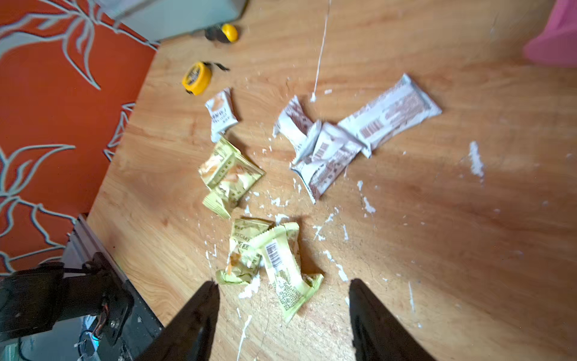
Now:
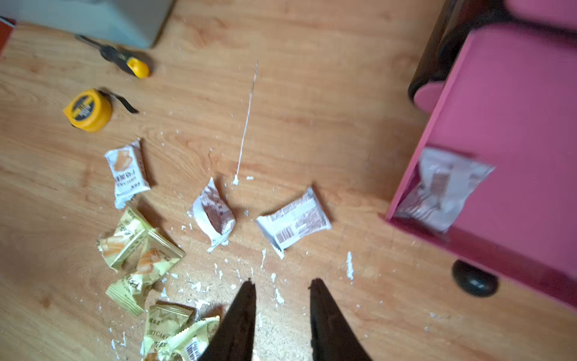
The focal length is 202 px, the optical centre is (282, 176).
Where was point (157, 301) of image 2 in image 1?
[241, 217]
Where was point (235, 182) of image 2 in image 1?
[313, 100]
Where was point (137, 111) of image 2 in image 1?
[228, 69]
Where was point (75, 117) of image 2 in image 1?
[188, 83]
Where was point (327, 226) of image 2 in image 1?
[433, 109]
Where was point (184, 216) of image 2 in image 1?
[265, 141]
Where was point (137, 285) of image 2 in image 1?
[225, 191]
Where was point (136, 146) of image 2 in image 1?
[227, 92]
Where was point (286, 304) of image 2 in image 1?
[378, 213]
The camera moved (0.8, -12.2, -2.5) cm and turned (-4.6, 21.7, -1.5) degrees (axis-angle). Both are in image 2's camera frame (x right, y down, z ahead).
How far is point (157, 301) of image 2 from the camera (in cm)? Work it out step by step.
In image 1: (241, 217)
Lens distortion: small, but non-square pixels can throw off triangulation
Depth ~ 26.0 cm
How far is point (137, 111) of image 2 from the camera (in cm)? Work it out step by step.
In image 1: (228, 69)
Lens distortion: small, but non-square pixels can throw off triangulation
Depth ~ 32.5 cm
